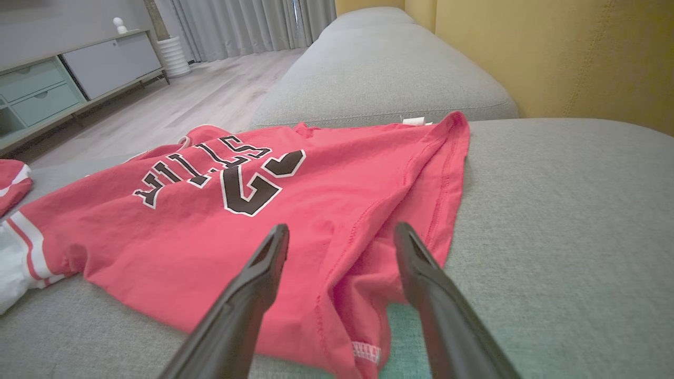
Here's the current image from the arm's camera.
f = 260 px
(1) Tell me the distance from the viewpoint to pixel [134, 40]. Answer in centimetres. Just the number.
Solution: 212.4
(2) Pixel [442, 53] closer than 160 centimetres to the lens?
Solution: yes
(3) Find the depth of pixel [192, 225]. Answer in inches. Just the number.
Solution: 8.4
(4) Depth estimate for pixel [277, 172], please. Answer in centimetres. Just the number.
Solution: 24.5
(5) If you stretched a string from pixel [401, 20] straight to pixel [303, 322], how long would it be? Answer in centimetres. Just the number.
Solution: 165.8
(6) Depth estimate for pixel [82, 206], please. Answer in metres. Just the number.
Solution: 0.233
